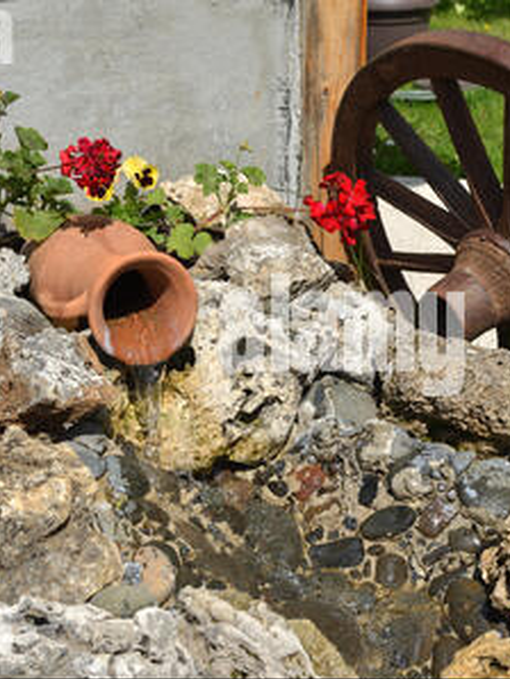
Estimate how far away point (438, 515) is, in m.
3.008
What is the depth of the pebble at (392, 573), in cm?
288.5
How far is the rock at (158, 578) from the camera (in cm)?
271.9
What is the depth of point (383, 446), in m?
3.142
